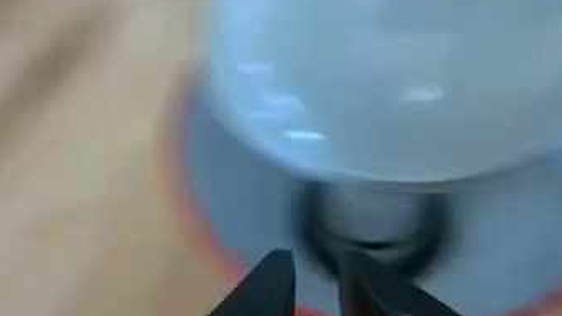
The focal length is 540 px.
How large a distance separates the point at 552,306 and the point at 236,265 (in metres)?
0.151

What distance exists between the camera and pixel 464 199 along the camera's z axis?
0.287m

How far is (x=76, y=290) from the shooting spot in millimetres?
276

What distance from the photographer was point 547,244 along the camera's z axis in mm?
266

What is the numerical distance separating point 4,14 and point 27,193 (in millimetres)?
226

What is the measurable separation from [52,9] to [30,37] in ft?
0.130

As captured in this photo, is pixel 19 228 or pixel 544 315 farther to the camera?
pixel 19 228

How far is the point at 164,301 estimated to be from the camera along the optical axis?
10.50 inches

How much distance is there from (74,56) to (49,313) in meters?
0.221

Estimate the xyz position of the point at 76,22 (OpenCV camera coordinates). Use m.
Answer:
(-0.170, -0.112, 0.449)

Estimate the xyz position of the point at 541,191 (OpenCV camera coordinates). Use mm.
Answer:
(137, 18, 286)

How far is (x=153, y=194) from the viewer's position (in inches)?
12.38

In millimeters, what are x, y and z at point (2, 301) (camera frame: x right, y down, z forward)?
(-145, 75, 275)

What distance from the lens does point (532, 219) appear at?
27.6 cm

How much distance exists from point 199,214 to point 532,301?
0.568 ft

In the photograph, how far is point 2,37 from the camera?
0.447 m

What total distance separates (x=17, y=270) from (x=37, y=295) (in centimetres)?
2.3

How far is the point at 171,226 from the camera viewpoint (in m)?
0.298

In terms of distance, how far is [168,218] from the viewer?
0.990 feet
